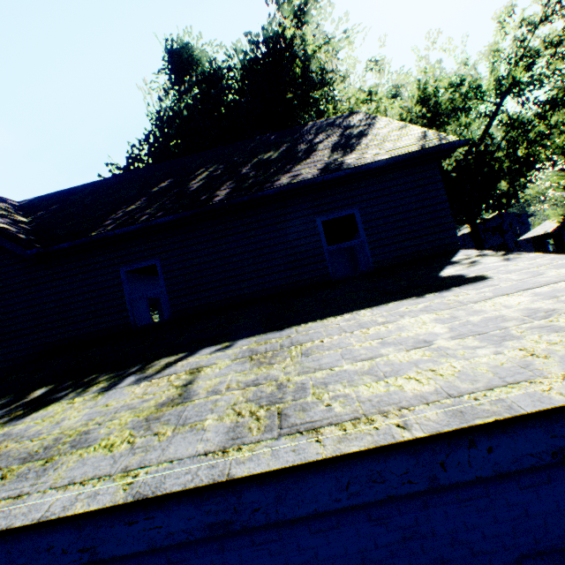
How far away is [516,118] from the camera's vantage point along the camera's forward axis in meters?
11.5

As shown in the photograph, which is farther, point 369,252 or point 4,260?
point 4,260

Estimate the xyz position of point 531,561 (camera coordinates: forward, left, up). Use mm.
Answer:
(1646, -1454, -1628)

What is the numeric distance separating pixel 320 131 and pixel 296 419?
10.9 m

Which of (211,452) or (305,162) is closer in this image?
(211,452)

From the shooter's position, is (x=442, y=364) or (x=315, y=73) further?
(x=315, y=73)

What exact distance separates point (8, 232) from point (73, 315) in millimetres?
2486

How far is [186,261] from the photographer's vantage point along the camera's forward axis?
22.8 ft

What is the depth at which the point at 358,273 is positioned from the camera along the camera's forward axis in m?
6.77

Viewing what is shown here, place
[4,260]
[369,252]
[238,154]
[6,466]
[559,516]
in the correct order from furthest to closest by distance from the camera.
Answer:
[238,154]
[4,260]
[369,252]
[6,466]
[559,516]

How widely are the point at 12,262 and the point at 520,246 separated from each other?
71.2 metres

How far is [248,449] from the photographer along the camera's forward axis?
1807mm

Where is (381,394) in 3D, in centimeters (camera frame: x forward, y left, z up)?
(203, -71, -80)

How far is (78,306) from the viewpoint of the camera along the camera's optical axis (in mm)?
7035

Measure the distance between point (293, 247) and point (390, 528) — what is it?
5.65 m

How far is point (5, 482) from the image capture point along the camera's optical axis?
211cm

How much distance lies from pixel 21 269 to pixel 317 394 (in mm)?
8546

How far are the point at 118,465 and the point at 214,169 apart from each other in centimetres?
915

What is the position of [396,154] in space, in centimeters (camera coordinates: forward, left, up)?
(661, -267, 301)

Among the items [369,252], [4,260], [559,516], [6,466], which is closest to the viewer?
[559,516]

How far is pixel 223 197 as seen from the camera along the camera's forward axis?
689cm

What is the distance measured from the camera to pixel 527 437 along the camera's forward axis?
163cm

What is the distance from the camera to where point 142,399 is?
2934 mm
